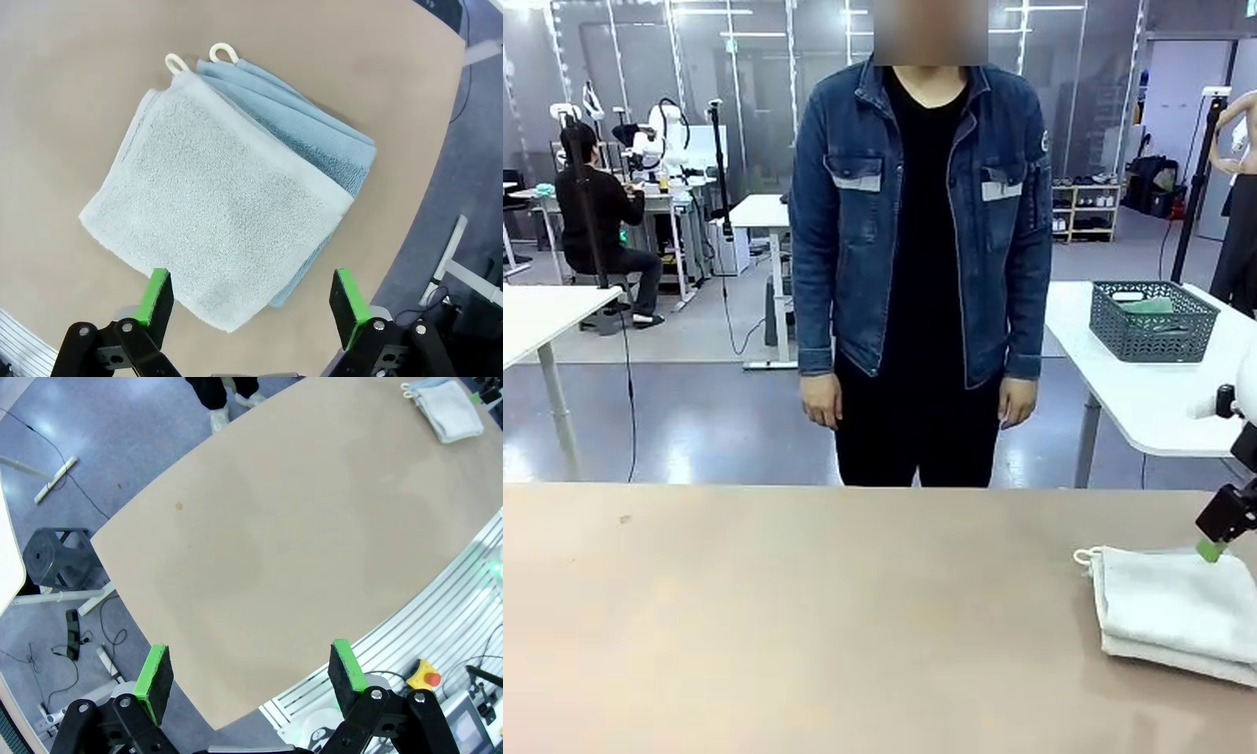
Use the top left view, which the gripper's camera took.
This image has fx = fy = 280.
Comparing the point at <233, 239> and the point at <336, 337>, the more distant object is the point at <336, 337>.
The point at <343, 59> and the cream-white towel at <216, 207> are one hundred eighty-six millimetres apart.
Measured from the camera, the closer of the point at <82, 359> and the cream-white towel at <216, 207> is the point at <82, 359>.
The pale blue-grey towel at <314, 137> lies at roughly two hundred twenty-seven millimetres from the camera.
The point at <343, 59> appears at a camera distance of two hundred forty-seven millimetres.
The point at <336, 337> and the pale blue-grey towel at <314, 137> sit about two hundred eighteen millimetres from each other.
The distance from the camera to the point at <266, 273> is two hundred forty-three millimetres.
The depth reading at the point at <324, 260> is two hundred seventy-one millimetres.
